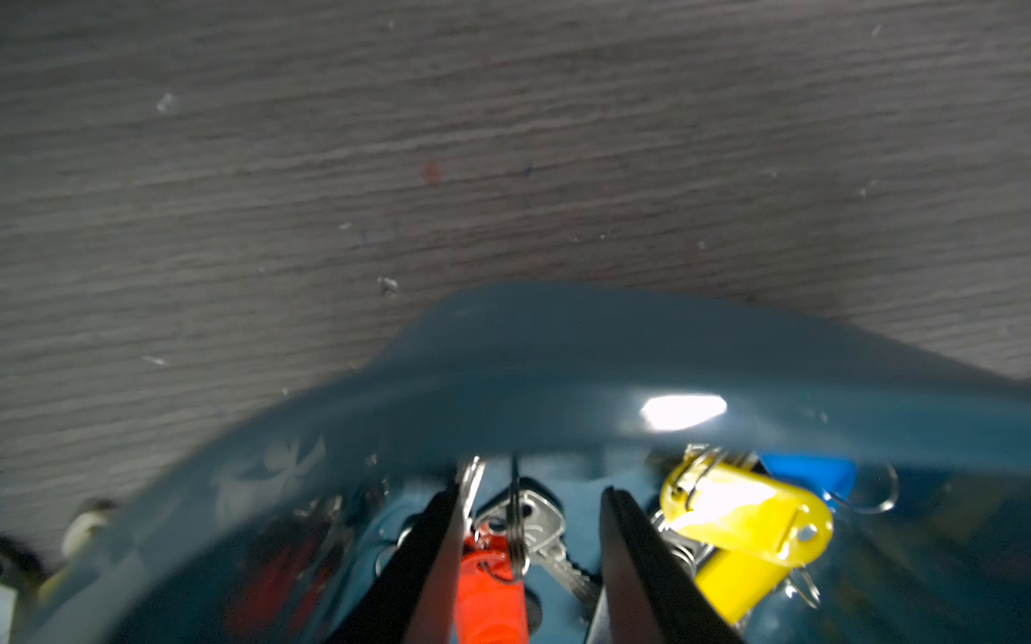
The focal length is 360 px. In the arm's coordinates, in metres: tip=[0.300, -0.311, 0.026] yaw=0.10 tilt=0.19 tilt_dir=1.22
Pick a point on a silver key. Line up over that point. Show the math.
Silver key: pixel (538, 525)
Where the gripper would land: (520, 490)
Gap right in the picture ≈ 0.005 m
Gap up in the picture ≈ -0.012 m
Picture right, in the arm's axes = (cos(yaw), sin(yaw)) = (cos(0.10), sin(0.10)) = (0.995, 0.100)
Picture up, in the arm's axes = (-sin(yaw), cos(yaw)) = (-0.100, 0.995)
Move = gap right × picture right + gap up × picture up = 0.005 × (0.995, 0.100) + (-0.012) × (-0.100, 0.995) = (0.006, -0.011) m
Goal = tip + move = (0.300, -0.311) + (0.006, -0.011) = (0.306, -0.322) m
Length of the move = √(0.006² + (-0.011)²) = 0.013 m
Lined up to begin with (within 0.02 m)? 0.013 < 0.02, so yes
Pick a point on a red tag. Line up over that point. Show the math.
Red tag: pixel (490, 590)
Where the gripper would land: (520, 490)
Gap right in the picture ≈ -0.010 m
Gap up in the picture ≈ -0.028 m
Picture right, in the arm's axes = (cos(yaw), sin(yaw)) = (cos(0.10), sin(0.10)) = (0.995, 0.100)
Picture up, in the arm's axes = (-sin(yaw), cos(yaw)) = (-0.100, 0.995)
Move = gap right × picture right + gap up × picture up = -0.010 × (0.995, 0.100) + (-0.028) × (-0.100, 0.995) = (-0.007, -0.029) m
Goal = tip + move = (0.300, -0.311) + (-0.007, -0.029) = (0.293, -0.340) m
Length of the move = √((-0.007)² + (-0.029)²) = 0.030 m
Lined up to begin with (within 0.02 m)? 0.030 ≥ 0.02, so no
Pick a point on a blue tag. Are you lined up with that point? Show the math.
Blue tag: pixel (808, 474)
Where the gripper would land: (520, 490)
Gap right in the picture ≈ 0.077 m
Gap up in the picture ≈ 0.007 m
Picture right, in the arm's axes = (cos(yaw), sin(yaw)) = (cos(0.10), sin(0.10)) = (0.995, 0.100)
Picture up, in the arm's axes = (-sin(yaw), cos(yaw)) = (-0.100, 0.995)
Move = gap right × picture right + gap up × picture up = 0.077 × (0.995, 0.100) + 0.007 × (-0.100, 0.995) = (0.076, 0.015) m
Goal = tip + move = (0.300, -0.311) + (0.076, 0.015) = (0.376, -0.296) m
Length of the move = √(0.076² + 0.015²) = 0.077 m
Lined up (within 0.02 m)? 0.077 ≥ 0.02, so no
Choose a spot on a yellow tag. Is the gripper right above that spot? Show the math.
Yellow tag: pixel (741, 519)
Where the gripper would land: (520, 490)
Gap right in the picture ≈ 0.058 m
Gap up in the picture ≈ -0.003 m
Picture right, in the arm's axes = (cos(yaw), sin(yaw)) = (cos(0.10), sin(0.10)) = (0.995, 0.100)
Picture up, in the arm's axes = (-sin(yaw), cos(yaw)) = (-0.100, 0.995)
Move = gap right × picture right + gap up × picture up = 0.058 × (0.995, 0.100) + (-0.003) × (-0.100, 0.995) = (0.058, 0.003) m
Goal = tip + move = (0.300, -0.311) + (0.058, 0.003) = (0.358, -0.308) m
Length of the move = √(0.058² + 0.003²) = 0.058 m
Lined up (within 0.02 m)? 0.058 ≥ 0.02, so no
